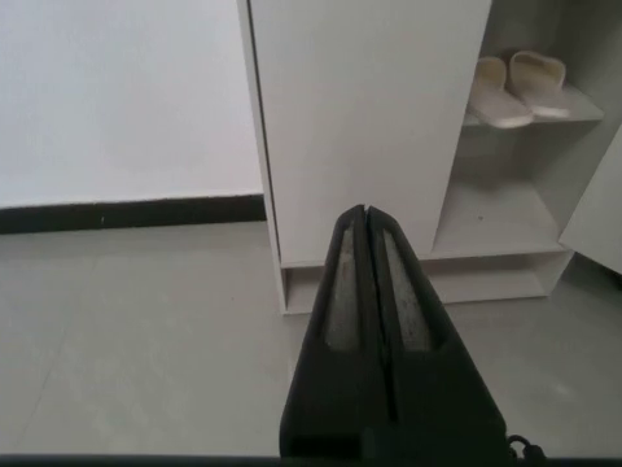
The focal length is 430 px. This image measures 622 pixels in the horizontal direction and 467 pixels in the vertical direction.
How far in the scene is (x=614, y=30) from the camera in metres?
0.56

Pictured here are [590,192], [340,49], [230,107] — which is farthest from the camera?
[230,107]

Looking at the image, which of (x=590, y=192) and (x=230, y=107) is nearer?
(x=590, y=192)

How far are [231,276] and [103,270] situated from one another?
256 millimetres

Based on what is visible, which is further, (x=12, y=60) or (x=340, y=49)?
(x=12, y=60)

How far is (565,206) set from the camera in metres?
0.70

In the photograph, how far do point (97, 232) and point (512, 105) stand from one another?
0.82 m

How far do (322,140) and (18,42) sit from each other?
0.54 metres

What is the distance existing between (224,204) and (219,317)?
0.25 metres

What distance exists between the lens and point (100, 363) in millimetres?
719

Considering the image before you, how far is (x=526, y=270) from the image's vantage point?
79.6 centimetres

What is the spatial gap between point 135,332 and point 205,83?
17.77 inches

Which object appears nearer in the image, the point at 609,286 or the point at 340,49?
the point at 340,49

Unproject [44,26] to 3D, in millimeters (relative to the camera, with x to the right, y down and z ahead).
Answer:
(-411, -320, 675)

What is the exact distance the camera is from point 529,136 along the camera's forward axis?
0.80m

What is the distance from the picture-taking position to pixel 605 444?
23.57 inches

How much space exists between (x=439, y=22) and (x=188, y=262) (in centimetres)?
62.9

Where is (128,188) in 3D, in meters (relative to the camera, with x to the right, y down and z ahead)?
(-0.370, -0.091, 0.879)

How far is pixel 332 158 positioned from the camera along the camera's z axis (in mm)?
535

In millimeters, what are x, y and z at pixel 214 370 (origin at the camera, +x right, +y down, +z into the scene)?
(-159, 226, 702)

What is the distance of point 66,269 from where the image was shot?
85.6 cm

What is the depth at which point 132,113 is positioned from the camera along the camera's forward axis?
2.530 ft

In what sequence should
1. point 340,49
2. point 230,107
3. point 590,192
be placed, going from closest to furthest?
point 340,49 < point 590,192 < point 230,107
